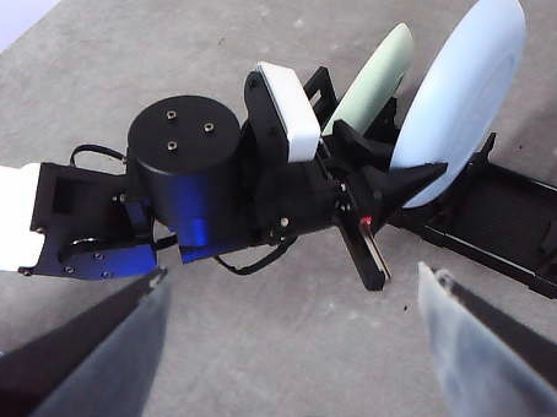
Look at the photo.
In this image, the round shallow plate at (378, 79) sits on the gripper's right.
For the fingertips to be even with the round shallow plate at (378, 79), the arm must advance 38 cm.
